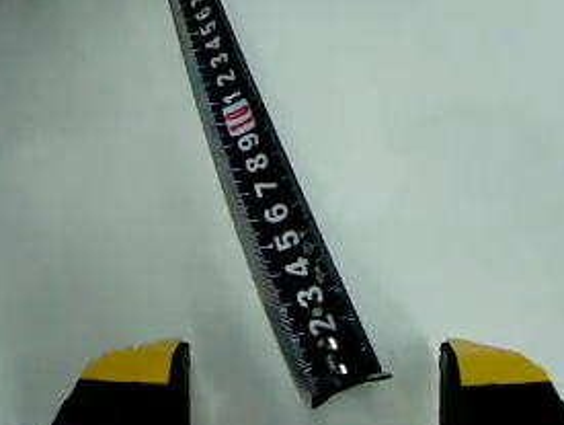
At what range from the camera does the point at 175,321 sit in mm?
149

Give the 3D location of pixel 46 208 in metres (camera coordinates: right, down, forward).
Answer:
(-0.099, 0.002, 0.164)

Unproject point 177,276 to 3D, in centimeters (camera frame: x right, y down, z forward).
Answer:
(-3.8, 2.4, 15.4)

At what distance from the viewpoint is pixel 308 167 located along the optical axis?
6.44 inches

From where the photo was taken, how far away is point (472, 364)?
0.09 meters

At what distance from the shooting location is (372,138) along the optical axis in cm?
16.6

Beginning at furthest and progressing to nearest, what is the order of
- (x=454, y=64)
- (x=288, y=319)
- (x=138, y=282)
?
(x=454, y=64) → (x=138, y=282) → (x=288, y=319)

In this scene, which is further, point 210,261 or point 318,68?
point 318,68

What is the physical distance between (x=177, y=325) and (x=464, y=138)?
0.13 meters

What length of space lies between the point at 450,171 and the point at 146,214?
0.12m

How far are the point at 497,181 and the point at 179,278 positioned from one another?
0.415 ft

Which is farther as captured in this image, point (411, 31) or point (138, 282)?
point (411, 31)

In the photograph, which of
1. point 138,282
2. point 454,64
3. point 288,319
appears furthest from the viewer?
point 454,64

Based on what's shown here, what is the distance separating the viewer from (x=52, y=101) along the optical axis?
0.590 feet

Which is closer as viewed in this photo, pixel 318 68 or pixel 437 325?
pixel 437 325

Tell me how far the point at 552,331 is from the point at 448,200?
0.07 metres

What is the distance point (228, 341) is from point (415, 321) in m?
0.06

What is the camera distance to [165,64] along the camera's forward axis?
182 millimetres

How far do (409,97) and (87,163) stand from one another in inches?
5.42

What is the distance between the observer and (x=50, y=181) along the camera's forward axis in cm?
16.8

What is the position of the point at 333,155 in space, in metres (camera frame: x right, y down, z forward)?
(0.020, -0.022, 0.165)

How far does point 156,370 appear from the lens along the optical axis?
0.315ft

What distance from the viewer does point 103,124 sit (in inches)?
6.86
